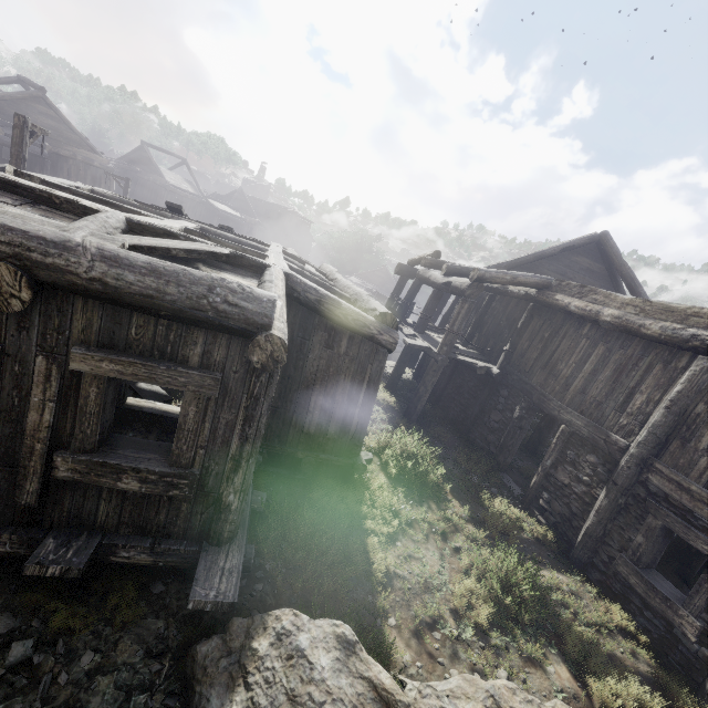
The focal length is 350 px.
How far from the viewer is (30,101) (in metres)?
22.4

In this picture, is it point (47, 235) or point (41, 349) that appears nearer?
point (47, 235)

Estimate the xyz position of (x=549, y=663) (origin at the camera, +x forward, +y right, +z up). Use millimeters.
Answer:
(4852, 2676, -4238)

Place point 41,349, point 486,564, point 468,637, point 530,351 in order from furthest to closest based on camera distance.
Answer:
point 530,351 > point 486,564 > point 468,637 > point 41,349

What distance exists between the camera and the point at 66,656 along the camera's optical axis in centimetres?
328

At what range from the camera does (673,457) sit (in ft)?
20.7

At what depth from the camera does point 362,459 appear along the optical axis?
7102 mm

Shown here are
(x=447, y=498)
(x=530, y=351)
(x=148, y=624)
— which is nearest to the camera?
(x=148, y=624)

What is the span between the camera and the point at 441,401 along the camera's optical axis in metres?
13.8

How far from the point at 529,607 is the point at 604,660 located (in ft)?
3.81

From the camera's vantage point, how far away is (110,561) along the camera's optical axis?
389 cm

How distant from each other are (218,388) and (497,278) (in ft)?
28.9

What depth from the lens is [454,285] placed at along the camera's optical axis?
11.0 m

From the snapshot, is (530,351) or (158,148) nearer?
(530,351)

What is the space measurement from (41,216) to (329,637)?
5.71 m

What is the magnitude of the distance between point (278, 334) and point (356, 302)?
443 cm

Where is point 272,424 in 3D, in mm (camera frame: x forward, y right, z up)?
(6465, -1485, -1283)

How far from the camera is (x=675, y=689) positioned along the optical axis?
5.01 meters

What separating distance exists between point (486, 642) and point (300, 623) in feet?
10.7

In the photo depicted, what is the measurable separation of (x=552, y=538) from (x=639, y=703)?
10.7ft

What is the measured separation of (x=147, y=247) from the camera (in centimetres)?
450

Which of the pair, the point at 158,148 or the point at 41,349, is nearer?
the point at 41,349

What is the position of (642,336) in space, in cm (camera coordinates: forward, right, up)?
(752, 612, 36)
